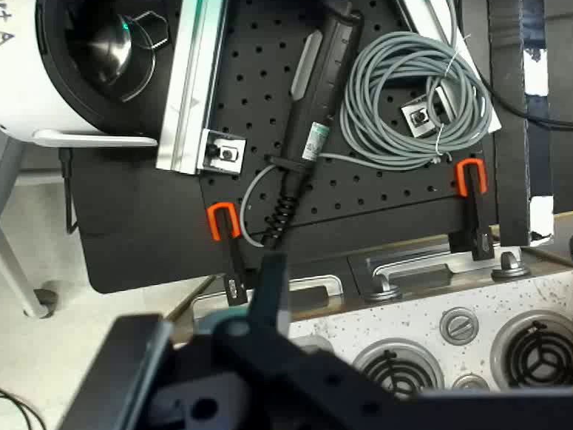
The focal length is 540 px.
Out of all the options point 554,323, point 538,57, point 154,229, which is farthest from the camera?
point 554,323

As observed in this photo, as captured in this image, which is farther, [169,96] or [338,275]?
[338,275]

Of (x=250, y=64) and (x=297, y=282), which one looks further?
(x=297, y=282)

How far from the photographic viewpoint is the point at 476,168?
1.772 feet

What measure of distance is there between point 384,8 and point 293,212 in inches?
9.02

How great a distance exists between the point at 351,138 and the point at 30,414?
122.3 cm

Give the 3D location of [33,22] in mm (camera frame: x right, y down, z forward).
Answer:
(-195, -150, 446)

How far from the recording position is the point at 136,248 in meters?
0.608

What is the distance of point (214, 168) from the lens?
572 millimetres

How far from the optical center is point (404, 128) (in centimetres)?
55.6

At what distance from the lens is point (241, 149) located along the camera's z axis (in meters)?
0.569

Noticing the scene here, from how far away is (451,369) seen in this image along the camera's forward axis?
0.727 meters

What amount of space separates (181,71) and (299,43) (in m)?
0.122

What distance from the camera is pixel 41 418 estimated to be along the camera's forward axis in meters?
1.393

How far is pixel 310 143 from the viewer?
0.546 meters

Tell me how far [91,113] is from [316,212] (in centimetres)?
23.3

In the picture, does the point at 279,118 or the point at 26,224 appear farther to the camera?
the point at 26,224

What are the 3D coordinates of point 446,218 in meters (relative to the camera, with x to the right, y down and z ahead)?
(0.172, 0.004, 0.570)

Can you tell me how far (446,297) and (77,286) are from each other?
95.2 cm

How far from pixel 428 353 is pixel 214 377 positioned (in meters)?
0.674

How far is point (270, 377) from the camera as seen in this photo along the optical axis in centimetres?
9.6

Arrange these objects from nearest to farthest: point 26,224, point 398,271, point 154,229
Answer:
point 154,229
point 398,271
point 26,224

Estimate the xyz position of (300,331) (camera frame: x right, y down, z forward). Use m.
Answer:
(0.020, 0.158, 0.737)
